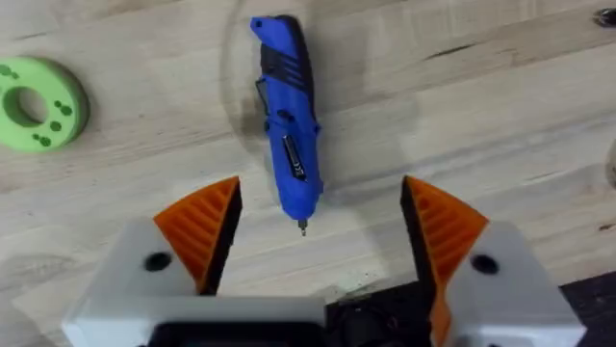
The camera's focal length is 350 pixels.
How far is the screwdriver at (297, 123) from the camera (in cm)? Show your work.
Physical span ≈ 5.0 cm
Edges: (265, 127), (316, 121)
Span in pixels = √((316 − 265)² + (127 − 121)²) = 51 px
Distance from the camera = focal length × physical span / span in pixels = 350 × 5.0 / 51 = 34.3 cm
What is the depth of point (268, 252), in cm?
42.3
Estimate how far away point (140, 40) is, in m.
0.335
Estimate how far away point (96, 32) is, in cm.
32.8
